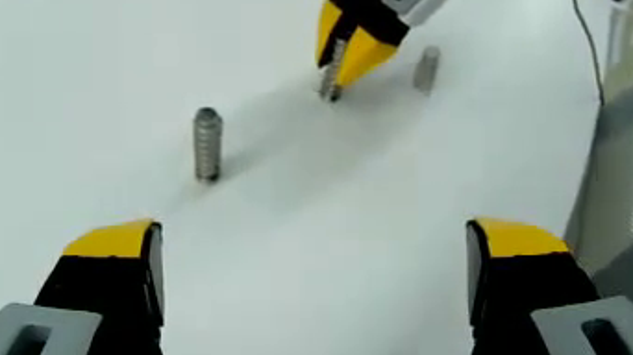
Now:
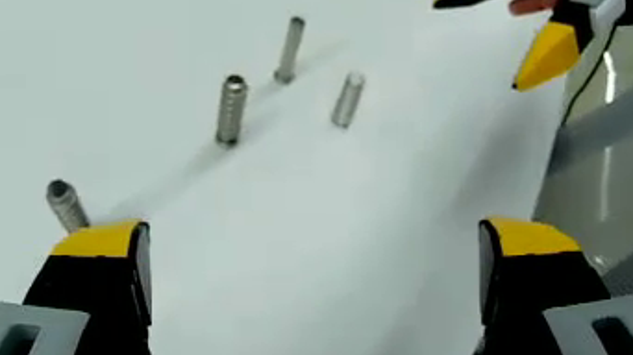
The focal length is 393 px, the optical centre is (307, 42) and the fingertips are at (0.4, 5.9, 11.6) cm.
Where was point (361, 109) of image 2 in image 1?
[437, 79]
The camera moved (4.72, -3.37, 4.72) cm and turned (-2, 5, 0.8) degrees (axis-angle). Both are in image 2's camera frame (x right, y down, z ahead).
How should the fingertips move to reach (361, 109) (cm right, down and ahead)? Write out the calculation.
Match in image 1: (437, 79)
Lens distortion: small
Without the rotation = (437, 79) rotated by (2, -5, -0.8) degrees = (400, 63)
Parallax in y = 63 - 109 = -46 px
Pixels from centre = 63 - 42 = 21 px
Depth = (focal length · move down - pixels from centre · move ahead) / parallax = (393 · (-3.37) - 21 · 4.72) / (-46) = (-1324.41 - 99.12) / (-46) = -1423.53 / (-46) = 30.9 cm
Right of the camera = (x - centre x) · depth / focal length = (361 - 307) · 30.9 / 393 = 4.2 cm
Down from the camera = (y - centre y) · depth / focal length = (109 - 42) · 30.9 / 393 = 5.3 cm
From the fingertips = (right, down, depth) - fingertips = (4.2, 5.3, 30.9) - (0.4, 5.9, 11.6) = (3.8, -0.6, 19.3) cm
Between the fingers? no
